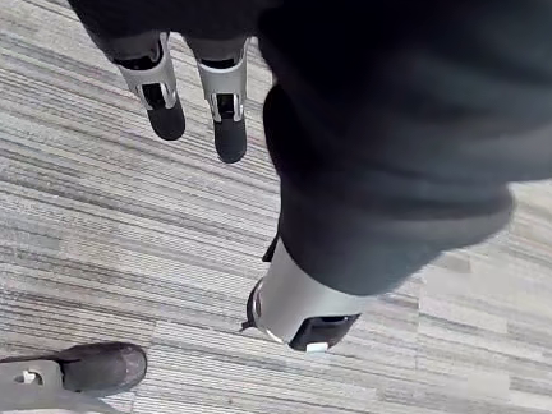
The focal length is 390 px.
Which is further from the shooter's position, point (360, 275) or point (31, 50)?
point (31, 50)

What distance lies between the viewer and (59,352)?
505 millimetres

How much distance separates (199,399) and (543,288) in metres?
0.76

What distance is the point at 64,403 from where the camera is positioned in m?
0.20

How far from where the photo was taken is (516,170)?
0.07 meters

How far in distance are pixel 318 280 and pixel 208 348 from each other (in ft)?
1.74

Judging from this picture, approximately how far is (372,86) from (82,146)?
587 mm

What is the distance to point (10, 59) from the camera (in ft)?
1.80

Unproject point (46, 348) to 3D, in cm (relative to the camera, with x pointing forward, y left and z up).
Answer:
(50.5, 29.9, -18.5)

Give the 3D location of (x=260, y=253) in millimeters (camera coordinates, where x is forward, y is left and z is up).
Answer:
(630, 25, -78)

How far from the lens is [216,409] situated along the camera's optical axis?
565 millimetres

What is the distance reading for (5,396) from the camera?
7.76 inches

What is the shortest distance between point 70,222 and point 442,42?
57.8 cm

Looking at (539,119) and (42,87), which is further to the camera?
(42,87)

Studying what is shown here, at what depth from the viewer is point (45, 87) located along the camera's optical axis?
22.03 inches

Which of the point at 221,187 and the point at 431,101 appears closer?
the point at 431,101

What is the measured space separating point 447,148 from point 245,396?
601 mm

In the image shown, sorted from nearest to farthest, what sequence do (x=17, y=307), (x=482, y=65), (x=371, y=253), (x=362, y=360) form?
1. (x=482, y=65)
2. (x=371, y=253)
3. (x=17, y=307)
4. (x=362, y=360)

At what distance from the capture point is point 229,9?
3.40 inches

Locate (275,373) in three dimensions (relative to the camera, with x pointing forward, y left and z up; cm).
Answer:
(60.6, 0.0, -26.2)

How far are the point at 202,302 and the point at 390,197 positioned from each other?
0.55 metres

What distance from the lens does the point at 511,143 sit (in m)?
0.06

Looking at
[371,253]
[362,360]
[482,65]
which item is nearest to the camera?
[482,65]
